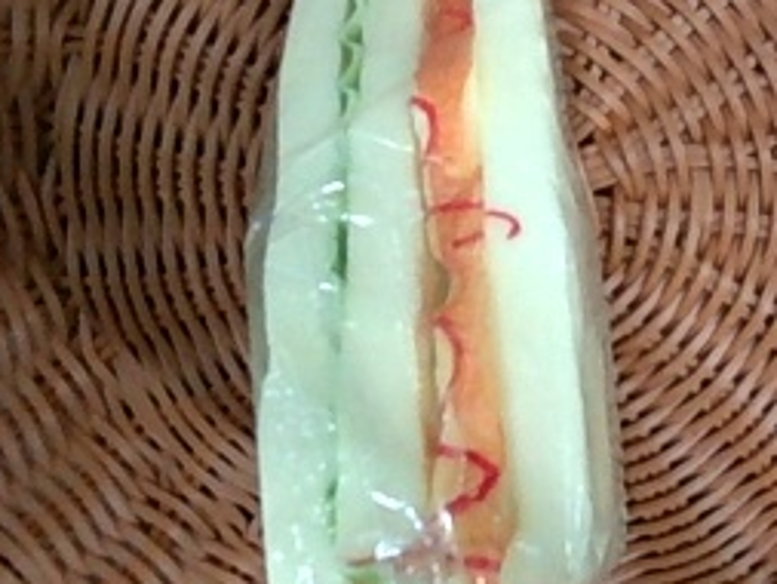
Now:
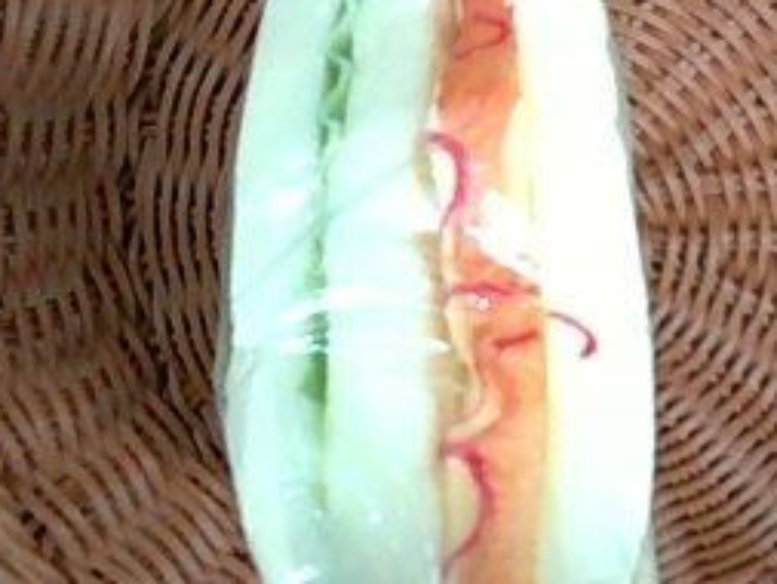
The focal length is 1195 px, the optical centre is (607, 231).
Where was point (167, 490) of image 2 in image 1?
[66, 449]
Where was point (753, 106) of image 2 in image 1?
[752, 73]
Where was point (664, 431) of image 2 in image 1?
[625, 425]
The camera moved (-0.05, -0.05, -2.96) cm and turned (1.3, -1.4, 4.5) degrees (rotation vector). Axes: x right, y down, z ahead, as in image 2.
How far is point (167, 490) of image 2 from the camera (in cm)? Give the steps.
In image 1: (66, 449)
Lens distortion: small
Corrected for the turn = (66, 449) rotated by (-1.3, 1.4, -4.5) degrees = (118, 515)
Parallax in x = 118 - 167 = -49 px
Pixels from centre = 118 - 607 = -489 px
Depth = (focal length × move right - pixels from centre × move ahead) / parallax = (1195 × (-0.05) - (-489) × (-2.96)) / (-49) = (-59.75 - 1447.44) / (-49) = -1507.19 / (-49) = 30.8 cm
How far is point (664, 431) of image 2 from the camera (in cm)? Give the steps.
In image 1: (625, 425)
Lens distortion: small
Corrected for the turn = (625, 425) rotated by (-1.3, 1.4, -4.5) degrees = (671, 450)
Parallax in y = 450 - 431 = 19 px
Pixels from centre = 450 - 231 = 219 px
Depth = (focal length × move down - pixels from centre × move ahead) / parallax = (1195 × (-0.05) - 219 × (-2.96)) / 19 = (-59.75 - (-648.24)) / 19 = 588.49 / 19 = 31.0 cm
